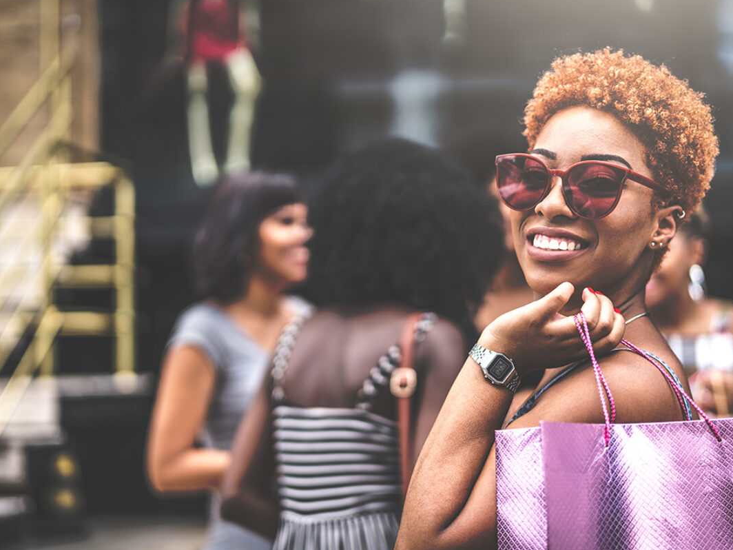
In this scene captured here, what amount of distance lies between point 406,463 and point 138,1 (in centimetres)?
615

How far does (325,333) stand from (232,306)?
1.12 m

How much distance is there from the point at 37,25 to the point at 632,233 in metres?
6.60

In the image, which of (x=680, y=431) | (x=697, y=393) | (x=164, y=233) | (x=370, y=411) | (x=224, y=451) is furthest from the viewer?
(x=164, y=233)

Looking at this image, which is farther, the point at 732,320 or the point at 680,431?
the point at 732,320

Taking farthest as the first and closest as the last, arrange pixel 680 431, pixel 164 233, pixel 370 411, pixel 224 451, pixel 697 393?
pixel 164 233, pixel 224 451, pixel 697 393, pixel 370 411, pixel 680 431

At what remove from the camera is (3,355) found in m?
4.21

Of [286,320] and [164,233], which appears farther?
[164,233]

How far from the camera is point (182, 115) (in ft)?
20.6

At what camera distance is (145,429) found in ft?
16.0

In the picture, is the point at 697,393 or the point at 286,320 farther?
the point at 286,320

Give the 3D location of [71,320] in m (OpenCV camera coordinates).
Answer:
(-2.07, 0.32, 5.29)

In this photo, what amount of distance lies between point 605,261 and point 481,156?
1.39 meters

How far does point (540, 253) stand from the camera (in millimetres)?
908

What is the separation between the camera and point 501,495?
2.69ft

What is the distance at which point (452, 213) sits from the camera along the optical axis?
1451 mm

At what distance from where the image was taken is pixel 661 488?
0.81m

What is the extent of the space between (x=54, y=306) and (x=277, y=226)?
115 inches

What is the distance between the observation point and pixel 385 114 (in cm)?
601

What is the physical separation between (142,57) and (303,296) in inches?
109

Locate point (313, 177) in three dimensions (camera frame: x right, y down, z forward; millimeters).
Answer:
(-382, -708, 5435)

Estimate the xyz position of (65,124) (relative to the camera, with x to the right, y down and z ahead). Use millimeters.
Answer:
(-2205, -1102, 5515)

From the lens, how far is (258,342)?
244 centimetres
